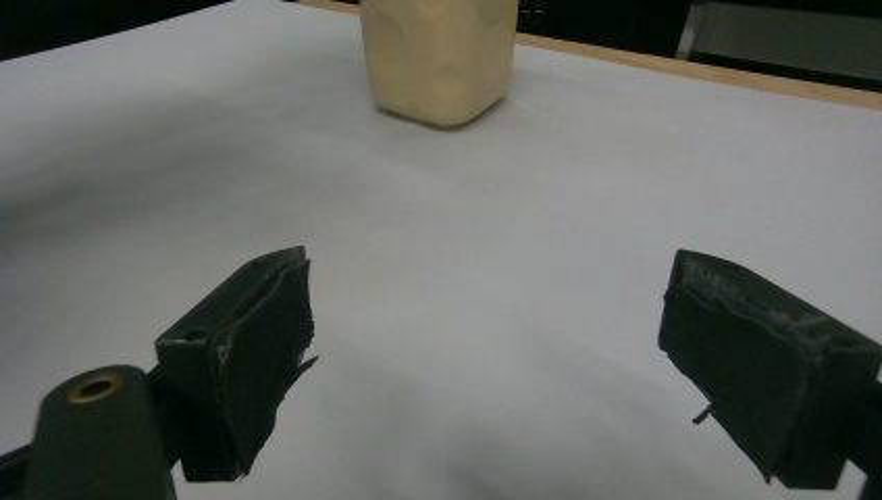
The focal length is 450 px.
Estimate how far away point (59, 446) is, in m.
0.051
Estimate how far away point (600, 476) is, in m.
0.136
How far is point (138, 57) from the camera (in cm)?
43.1
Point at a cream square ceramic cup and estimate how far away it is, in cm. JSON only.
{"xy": [439, 42], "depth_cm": 25.9}
